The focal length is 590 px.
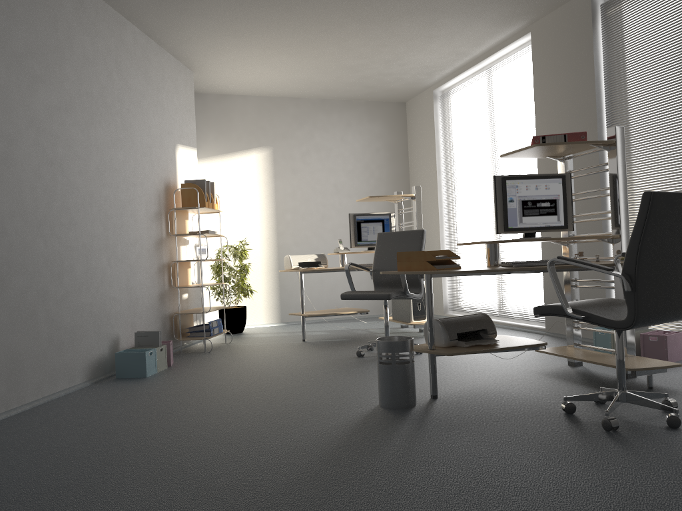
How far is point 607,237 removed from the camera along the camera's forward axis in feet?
11.9

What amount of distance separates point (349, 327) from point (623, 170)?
4053 millimetres

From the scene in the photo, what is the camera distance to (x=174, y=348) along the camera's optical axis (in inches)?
226

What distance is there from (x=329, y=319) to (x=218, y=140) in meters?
2.74

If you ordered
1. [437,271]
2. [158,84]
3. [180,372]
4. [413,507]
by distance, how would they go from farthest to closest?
[158,84] → [180,372] → [437,271] → [413,507]

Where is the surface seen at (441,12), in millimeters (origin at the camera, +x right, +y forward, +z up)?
(904, 5294, 2182)

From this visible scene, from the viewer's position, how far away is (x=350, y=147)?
317 inches

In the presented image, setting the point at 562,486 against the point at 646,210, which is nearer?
the point at 562,486

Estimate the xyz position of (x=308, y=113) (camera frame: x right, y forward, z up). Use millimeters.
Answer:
(-431, 7880, 1897)

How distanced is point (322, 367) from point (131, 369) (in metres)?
1.44

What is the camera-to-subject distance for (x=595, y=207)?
16.4 ft

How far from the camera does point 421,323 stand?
593 centimetres

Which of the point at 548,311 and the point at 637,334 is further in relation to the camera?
the point at 637,334

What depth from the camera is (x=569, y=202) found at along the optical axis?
12.5ft

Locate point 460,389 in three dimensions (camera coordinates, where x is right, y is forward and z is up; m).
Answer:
(0.72, 3.57, -0.81)

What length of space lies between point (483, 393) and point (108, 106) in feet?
11.9

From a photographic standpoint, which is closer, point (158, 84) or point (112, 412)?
point (112, 412)

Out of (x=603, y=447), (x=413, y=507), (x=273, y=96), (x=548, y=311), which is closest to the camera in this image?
(x=413, y=507)

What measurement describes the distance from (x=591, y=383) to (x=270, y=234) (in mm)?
4892

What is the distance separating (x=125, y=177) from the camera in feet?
16.3

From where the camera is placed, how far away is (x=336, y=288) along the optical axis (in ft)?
26.1

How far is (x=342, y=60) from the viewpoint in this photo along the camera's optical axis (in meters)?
6.47

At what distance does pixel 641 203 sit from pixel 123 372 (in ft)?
12.1
